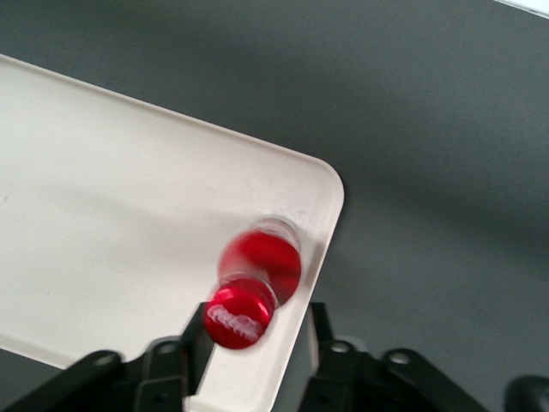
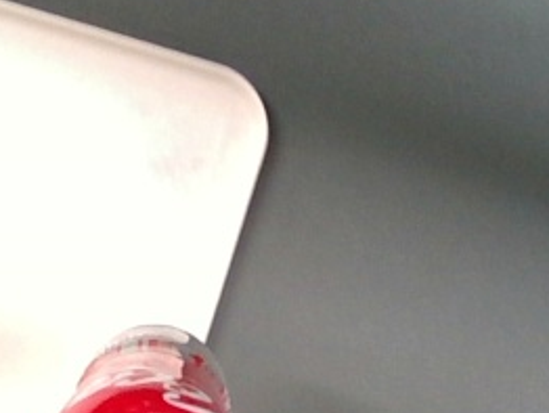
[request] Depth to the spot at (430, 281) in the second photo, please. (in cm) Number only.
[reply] 46.0
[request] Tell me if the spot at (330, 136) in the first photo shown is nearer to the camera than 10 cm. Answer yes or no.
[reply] No
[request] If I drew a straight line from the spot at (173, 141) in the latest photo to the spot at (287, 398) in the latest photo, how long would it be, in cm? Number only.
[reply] 15.8
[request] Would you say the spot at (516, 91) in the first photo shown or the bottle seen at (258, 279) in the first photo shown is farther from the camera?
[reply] spot at (516, 91) in the first photo shown
